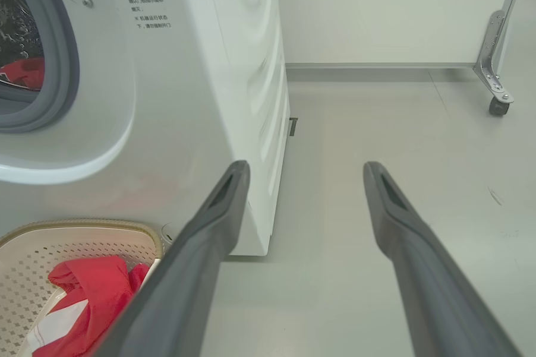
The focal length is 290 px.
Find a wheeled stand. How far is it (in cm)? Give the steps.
Location: (502, 99)
Edges: (488, 24), (496, 115)
Apparent size = sqrt((496 - 488)^2 + (115 - 24)^2) = 91 px
Actual size ≈ 24.1 cm
Distance from the camera = focal length * actual size / apparent size = 290 * 24.1 / 91 = 76.8 cm
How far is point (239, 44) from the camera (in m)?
0.330
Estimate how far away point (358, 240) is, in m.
0.516
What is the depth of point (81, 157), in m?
0.359
